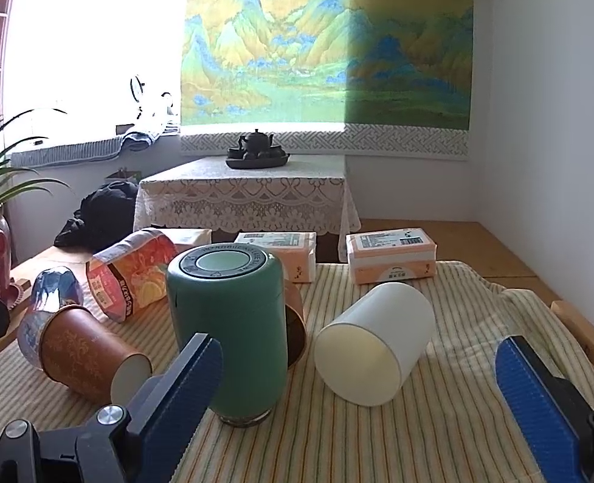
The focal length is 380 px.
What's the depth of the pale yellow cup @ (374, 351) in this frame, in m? Around 0.253 m.
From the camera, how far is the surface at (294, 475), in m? Around 0.214 m.
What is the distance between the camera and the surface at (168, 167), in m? Around 1.925 m.
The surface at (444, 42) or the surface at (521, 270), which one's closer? The surface at (521, 270).
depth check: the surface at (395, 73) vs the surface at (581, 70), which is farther The surface at (395, 73).
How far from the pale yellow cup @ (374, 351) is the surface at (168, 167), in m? Around 1.895 m.
